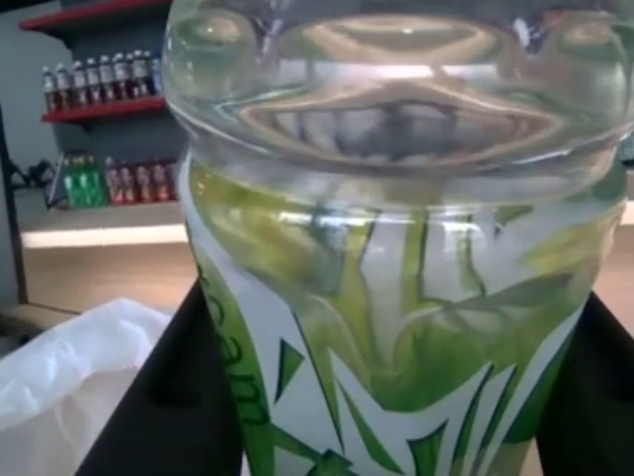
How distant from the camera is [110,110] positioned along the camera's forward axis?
6.501 ft

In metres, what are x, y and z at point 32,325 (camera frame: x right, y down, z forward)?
(-0.419, 0.130, 0.827)

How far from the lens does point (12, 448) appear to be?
393 millimetres

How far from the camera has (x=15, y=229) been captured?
64.8 centimetres

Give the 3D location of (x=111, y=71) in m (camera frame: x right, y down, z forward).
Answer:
(-0.714, -0.581, 1.978)

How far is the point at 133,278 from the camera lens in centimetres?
75.2

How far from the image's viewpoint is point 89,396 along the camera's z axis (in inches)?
17.27

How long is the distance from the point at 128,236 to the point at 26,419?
24.3 centimetres

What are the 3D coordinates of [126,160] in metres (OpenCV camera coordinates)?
(-0.720, -0.293, 2.142)

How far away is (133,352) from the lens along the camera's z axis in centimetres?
44.8

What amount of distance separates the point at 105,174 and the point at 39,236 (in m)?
1.45

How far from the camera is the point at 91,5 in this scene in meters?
1.95

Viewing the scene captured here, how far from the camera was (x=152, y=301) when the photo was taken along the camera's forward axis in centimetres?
75.4

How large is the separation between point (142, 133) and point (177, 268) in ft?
5.00

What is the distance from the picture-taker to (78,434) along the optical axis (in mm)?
454

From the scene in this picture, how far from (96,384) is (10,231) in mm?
296
